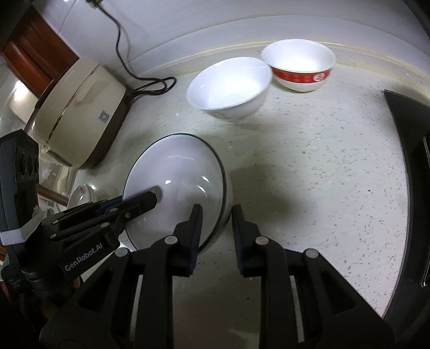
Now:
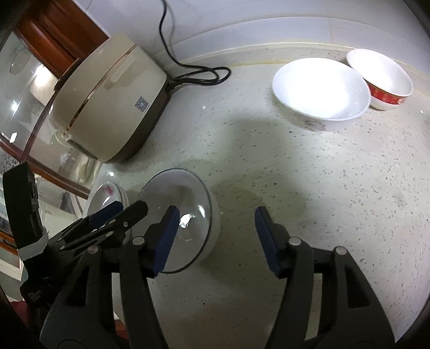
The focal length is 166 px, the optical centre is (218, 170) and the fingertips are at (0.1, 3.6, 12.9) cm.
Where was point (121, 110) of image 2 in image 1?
[88, 123]
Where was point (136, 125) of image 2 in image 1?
[100, 135]
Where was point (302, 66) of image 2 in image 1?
[215, 69]
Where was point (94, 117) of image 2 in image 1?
[67, 130]
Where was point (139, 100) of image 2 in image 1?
[101, 114]
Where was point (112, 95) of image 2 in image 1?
[80, 111]
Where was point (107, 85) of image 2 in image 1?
[76, 103]
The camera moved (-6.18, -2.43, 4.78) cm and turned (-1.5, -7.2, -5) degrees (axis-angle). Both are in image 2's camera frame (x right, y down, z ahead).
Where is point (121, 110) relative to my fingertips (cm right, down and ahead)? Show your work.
Same point in image 1: (88, 123)
Lens distortion: too large to triangulate
Estimated depth ≈ 24.2 cm
Right of the camera ≈ -17.0 cm
Down from the camera ≈ -10.6 cm
From the fingertips = (right, down, depth) − fingertips = (-17.0, -10.6, 24.2) − (0.1, 3.6, 12.9) = (-17.1, -14.2, 11.3) cm
Would closing now pinch that exact spot? no
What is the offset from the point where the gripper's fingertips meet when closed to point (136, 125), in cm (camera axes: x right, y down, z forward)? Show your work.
Same point in image 1: (100, 135)
Lens distortion: too large to triangulate
Estimated depth ≈ 27.3 cm
Right of the camera ≈ -15.2 cm
Down from the camera ≈ -8.4 cm
From the fingertips = (right, down, depth) − fingertips = (-15.2, -8.4, 27.3) − (0.1, 3.6, 12.9) = (-15.3, -12.0, 14.4) cm
Would closing now pinch that exact spot? no
